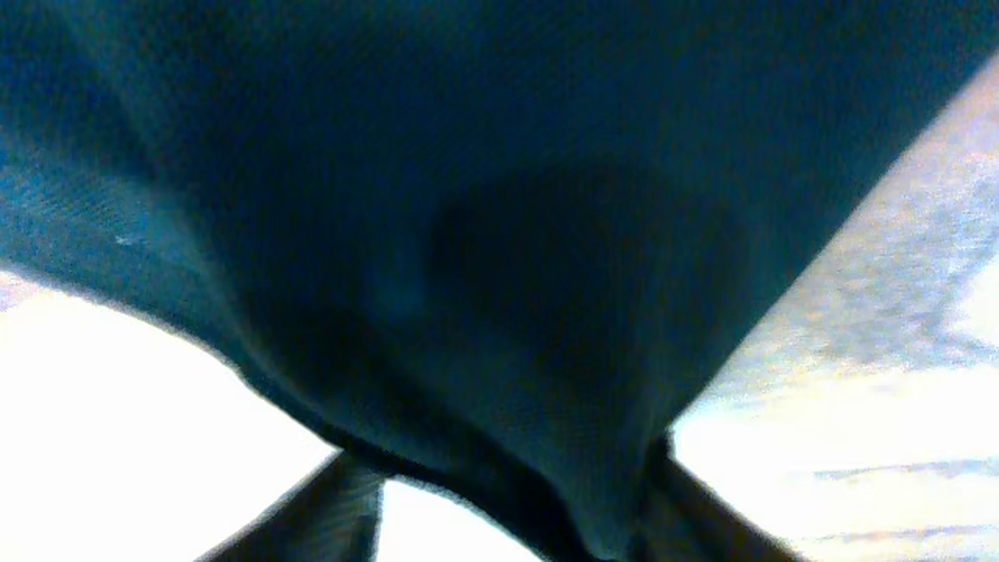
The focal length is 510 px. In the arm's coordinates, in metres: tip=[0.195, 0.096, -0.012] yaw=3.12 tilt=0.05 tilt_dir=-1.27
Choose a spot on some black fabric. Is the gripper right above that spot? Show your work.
Black fabric: at (479, 200)
Going straight down, the gripper lands at: (494, 451)
Offset right in the image ≈ -0.002 m
Offset up in the image ≈ 0.050 m
Image right, in the arm's axes = (cos(yaw), sin(yaw)) = (cos(3.12), sin(3.12)) = (-1.000, 0.022)
Image up, in the arm's axes = (-sin(yaw), cos(yaw)) = (-0.022, -1.000)
Move = offset right * image right + offset up * image up = -0.002 * (-1.000, 0.022) + 0.050 * (-0.022, -1.000) = (0.001, -0.050) m
New position = tip + move = (0.195, 0.096) + (0.001, -0.050) = (0.196, 0.046) m
Length of the move = sqrt(0.001^2 + (-0.050)^2) = 0.050 m
Lined up (within 0.02 m)? 0.050 >= 0.02, so no
